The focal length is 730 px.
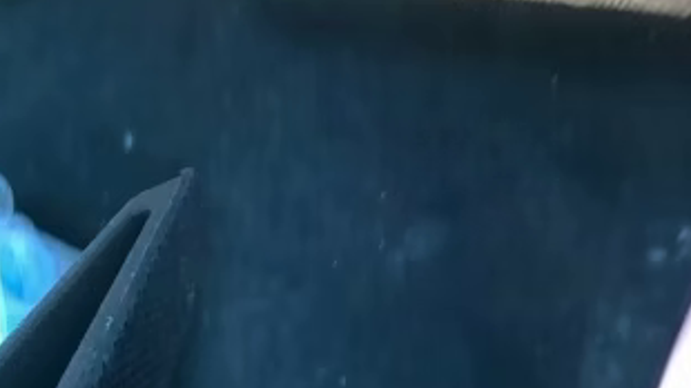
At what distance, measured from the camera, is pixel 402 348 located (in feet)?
0.926

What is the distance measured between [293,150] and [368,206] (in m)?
0.037

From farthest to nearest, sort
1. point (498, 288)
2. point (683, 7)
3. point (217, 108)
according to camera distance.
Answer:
point (217, 108) → point (498, 288) → point (683, 7)

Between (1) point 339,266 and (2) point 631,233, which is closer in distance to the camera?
(2) point 631,233

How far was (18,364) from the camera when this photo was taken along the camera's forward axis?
85mm

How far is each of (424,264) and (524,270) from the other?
3.9cm

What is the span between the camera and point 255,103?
0.292 m

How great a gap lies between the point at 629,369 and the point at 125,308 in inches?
8.73

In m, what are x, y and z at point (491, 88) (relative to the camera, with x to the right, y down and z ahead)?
(0.055, -0.040, 0.272)

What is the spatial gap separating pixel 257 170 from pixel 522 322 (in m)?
0.120

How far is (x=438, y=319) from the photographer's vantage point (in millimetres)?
278

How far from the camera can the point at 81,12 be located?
0.307 metres

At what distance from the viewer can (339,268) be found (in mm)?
287

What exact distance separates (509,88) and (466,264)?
6.8 cm

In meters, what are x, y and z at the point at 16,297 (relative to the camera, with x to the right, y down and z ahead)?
(-0.113, 0.036, 0.259)

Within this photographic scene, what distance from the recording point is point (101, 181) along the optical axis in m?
0.308

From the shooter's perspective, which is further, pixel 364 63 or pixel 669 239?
pixel 364 63

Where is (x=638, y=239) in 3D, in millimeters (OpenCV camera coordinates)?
(109, 17, 260)

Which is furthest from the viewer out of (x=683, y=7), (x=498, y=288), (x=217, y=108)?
(x=217, y=108)

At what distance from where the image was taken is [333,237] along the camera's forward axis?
0.287 m

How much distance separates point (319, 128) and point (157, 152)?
0.068 meters

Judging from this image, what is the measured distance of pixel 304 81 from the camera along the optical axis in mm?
288

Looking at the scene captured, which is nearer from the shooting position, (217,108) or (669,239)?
(669,239)
